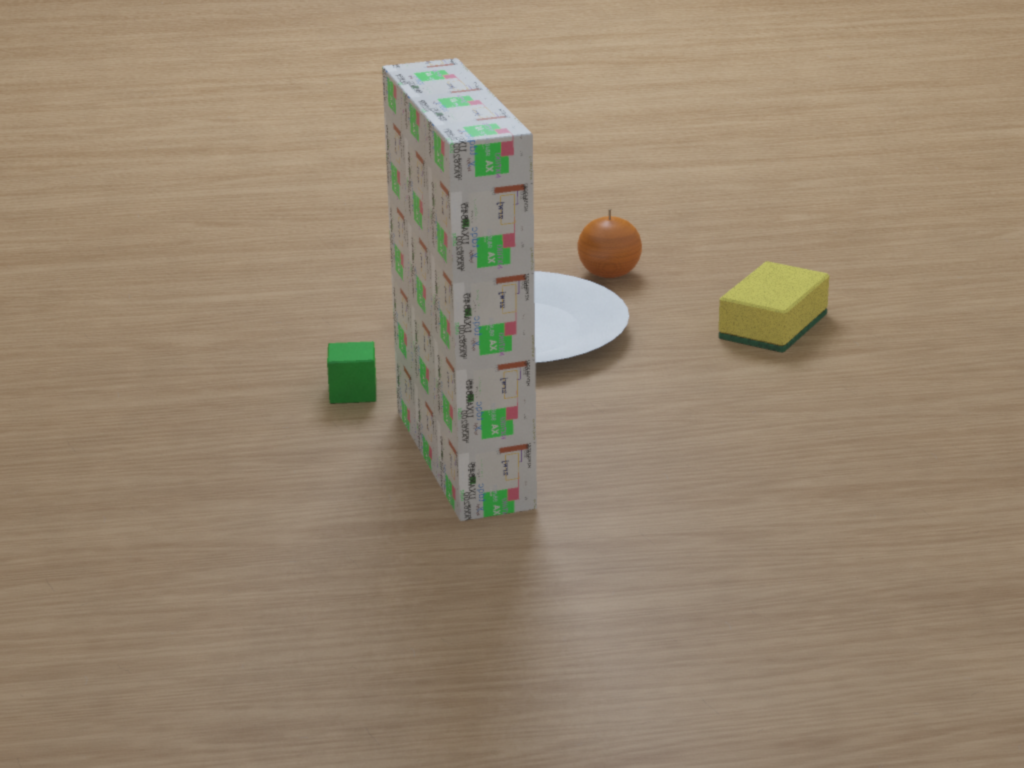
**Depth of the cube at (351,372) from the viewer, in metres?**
1.65 m

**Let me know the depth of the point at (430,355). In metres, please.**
1.49 m

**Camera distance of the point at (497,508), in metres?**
1.48 m

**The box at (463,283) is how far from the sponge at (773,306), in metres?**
0.42 m

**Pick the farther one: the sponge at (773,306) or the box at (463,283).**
The sponge

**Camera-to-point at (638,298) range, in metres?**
1.85 m

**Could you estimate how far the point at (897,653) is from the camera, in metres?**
1.31 m

